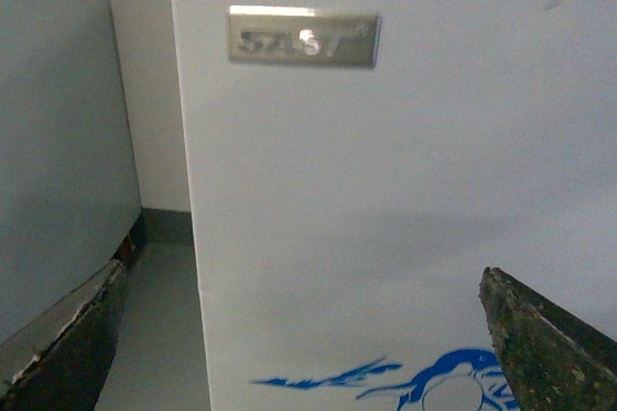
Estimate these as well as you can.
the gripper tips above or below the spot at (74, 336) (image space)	Above
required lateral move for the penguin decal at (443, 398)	Right
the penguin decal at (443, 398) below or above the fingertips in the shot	Below
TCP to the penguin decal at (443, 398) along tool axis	5 in
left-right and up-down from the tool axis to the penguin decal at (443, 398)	5 in to the right, 9 in down
